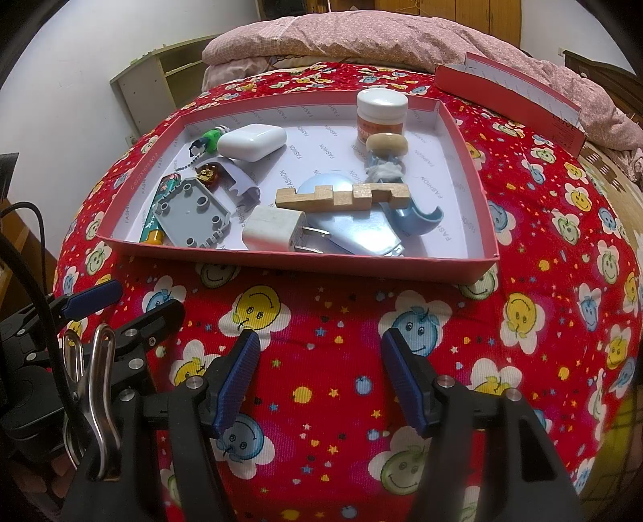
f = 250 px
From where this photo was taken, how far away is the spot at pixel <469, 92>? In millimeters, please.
271
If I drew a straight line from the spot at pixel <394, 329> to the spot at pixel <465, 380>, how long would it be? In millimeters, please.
51
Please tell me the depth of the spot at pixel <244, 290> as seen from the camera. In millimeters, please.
141
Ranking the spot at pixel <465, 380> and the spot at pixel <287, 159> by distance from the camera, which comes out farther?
spot at pixel <287, 159>
